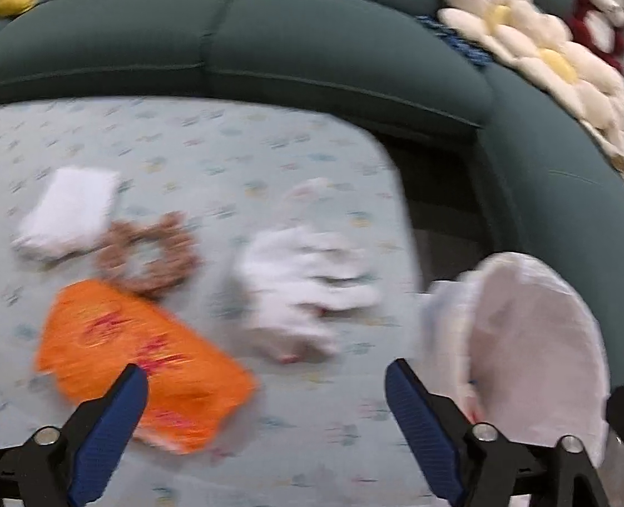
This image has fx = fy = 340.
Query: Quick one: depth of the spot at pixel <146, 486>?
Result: Maybe 0.156 m.
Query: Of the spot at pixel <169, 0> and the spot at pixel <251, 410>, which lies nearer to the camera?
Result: Pretty sure it's the spot at pixel <251, 410>.
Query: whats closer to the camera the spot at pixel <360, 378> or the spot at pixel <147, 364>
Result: The spot at pixel <147, 364> sits closer.
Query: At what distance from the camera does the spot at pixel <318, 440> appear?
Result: 0.200 m, roughly.
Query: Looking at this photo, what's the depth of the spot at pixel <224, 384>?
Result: Roughly 0.183 m from the viewpoint.
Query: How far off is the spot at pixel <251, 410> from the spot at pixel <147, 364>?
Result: approx 0.074 m
